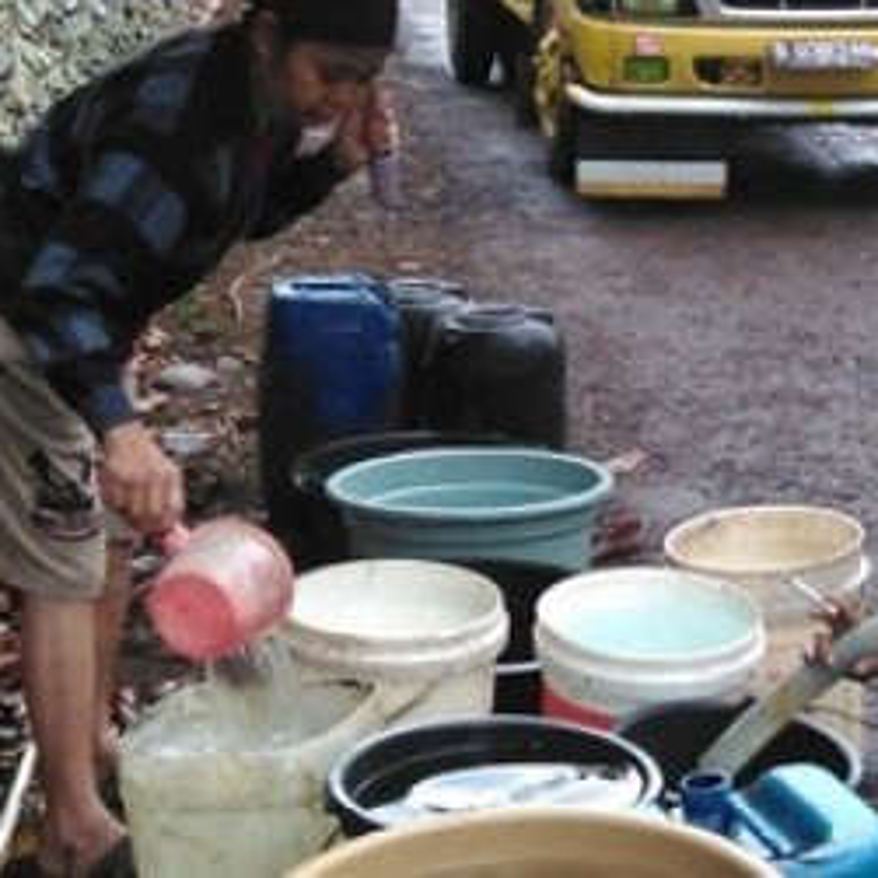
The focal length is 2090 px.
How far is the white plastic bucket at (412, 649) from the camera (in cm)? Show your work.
Endpoints: (281, 634), (509, 634)
True span ≈ 39.1 cm
Span in the image = 509 - 281 = 228 px
Distance from the camera = focal length * true span / span in the image = 2090 * 39.1 / 228 = 358.4 cm
